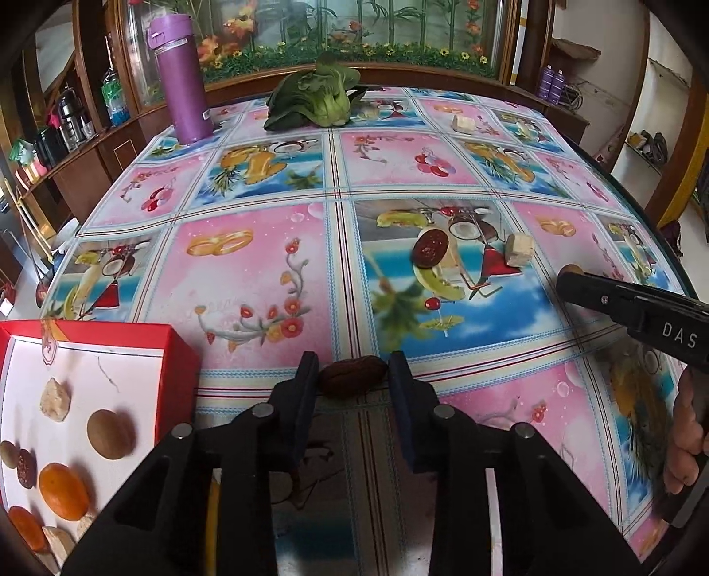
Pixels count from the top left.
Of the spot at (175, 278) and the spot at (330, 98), the spot at (330, 98) is higher.
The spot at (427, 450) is 0.046 m above the table.
